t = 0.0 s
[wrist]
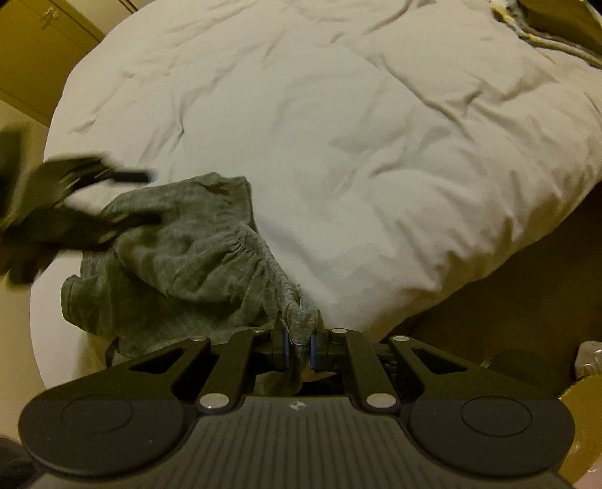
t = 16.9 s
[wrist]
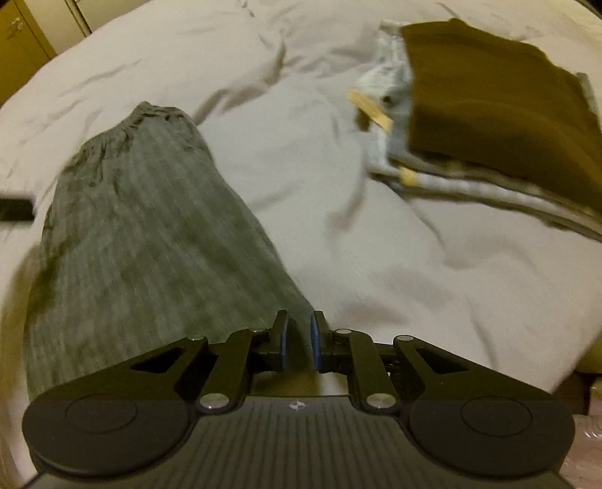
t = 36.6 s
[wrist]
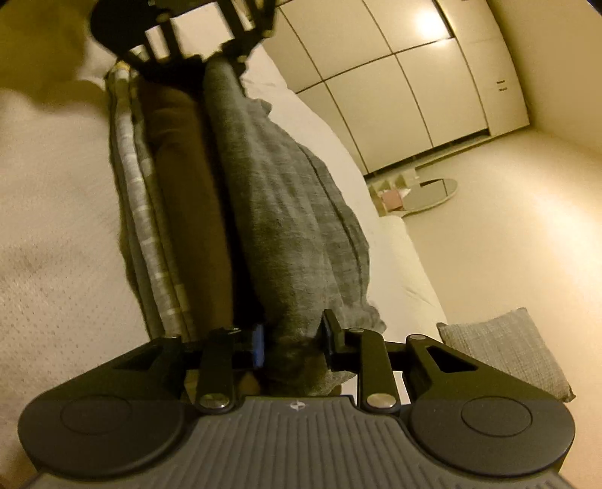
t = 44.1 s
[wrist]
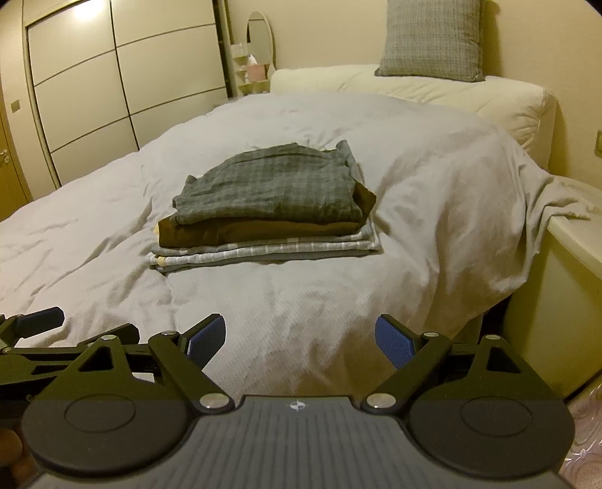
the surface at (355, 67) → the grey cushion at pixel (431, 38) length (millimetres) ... 434
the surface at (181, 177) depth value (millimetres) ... 623
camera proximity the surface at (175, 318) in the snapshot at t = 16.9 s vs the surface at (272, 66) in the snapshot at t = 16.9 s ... surface at (175, 318) in the snapshot at t = 16.9 s
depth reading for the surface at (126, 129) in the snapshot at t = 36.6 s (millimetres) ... 136
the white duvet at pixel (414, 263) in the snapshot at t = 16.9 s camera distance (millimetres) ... 172
